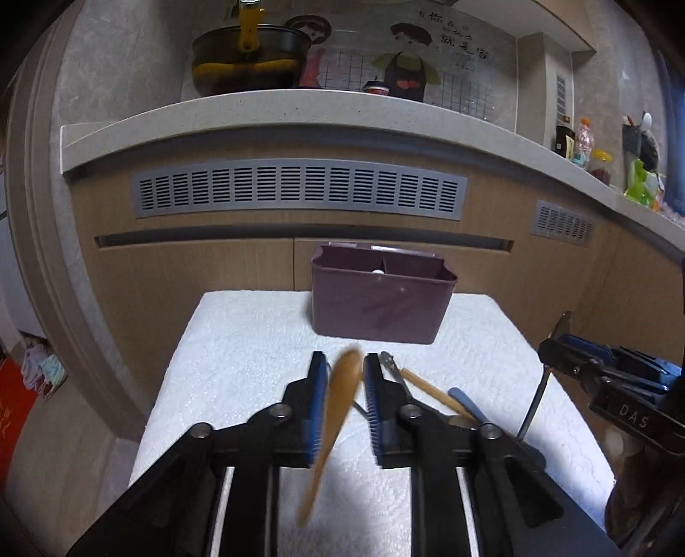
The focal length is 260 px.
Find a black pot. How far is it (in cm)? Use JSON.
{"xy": [243, 76], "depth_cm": 40.0}
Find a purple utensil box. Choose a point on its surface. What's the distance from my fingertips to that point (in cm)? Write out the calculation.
Where the fingertips would meet: at (342, 358), depth ≈ 13.1 cm
Purple utensil box: at (369, 292), depth ≈ 32.5 cm
Forward = object depth − fingertip depth = 32.5 − 13.1 = 19.4 cm
Right of the fingertips ≈ 3.3 cm
Down from the fingertips ≈ -3.1 cm
Distance = √(forward² + right² + down²) = √(19.4² + 3.3² + (-3.1)²) = 19.9 cm
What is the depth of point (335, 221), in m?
0.417
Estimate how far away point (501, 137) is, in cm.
33.6
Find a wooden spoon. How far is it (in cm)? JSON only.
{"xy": [346, 375], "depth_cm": 12.5}
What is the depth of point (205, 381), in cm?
26.9
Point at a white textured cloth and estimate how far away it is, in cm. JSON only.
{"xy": [243, 345], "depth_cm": 33.3}
